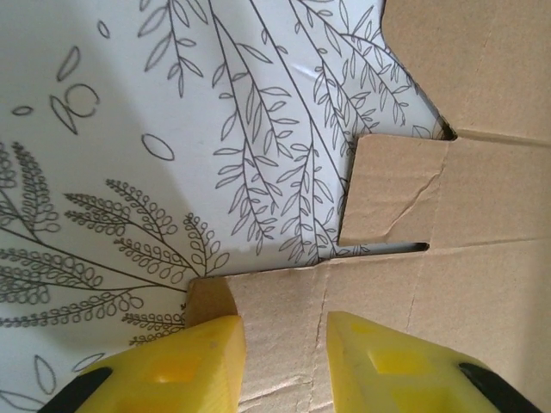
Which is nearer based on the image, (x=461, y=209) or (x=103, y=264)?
(x=103, y=264)

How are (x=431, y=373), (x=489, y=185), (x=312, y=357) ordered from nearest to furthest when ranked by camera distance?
1. (x=431, y=373)
2. (x=312, y=357)
3. (x=489, y=185)

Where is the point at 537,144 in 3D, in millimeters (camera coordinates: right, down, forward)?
(110, -26, 141)

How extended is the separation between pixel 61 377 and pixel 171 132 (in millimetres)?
60

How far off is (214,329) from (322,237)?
41 millimetres

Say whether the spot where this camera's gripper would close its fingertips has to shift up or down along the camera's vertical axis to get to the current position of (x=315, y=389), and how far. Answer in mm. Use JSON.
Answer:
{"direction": "down", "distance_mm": 30}

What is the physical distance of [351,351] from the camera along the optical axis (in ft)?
0.23

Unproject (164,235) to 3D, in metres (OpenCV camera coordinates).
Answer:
(-0.027, 0.007, 0.079)

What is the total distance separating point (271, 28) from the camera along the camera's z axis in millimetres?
79

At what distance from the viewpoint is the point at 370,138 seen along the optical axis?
0.10 metres

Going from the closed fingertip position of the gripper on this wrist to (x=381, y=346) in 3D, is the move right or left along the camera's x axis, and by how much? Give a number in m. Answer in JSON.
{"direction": "right", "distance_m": 0.020}

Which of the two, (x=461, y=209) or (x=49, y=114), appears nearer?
(x=49, y=114)

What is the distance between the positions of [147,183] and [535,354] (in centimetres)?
23.9

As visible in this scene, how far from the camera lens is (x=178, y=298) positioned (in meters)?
0.08

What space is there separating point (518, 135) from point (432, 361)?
112 mm

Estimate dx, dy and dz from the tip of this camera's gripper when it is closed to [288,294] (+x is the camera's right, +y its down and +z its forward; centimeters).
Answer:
(0.1, -0.8, 0.5)

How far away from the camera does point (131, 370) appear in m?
0.06

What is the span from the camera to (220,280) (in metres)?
0.09

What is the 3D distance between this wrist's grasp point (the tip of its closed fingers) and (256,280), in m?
0.02

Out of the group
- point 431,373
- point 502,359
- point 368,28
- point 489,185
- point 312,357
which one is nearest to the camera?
point 431,373

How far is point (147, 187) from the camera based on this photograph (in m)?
0.07

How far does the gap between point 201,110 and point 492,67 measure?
105mm

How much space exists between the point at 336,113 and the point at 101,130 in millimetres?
59

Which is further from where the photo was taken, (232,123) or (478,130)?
(478,130)

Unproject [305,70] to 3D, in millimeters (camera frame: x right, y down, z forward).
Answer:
(7, -35, 86)

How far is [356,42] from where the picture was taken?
0.09m

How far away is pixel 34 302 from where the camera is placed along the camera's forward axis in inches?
2.71
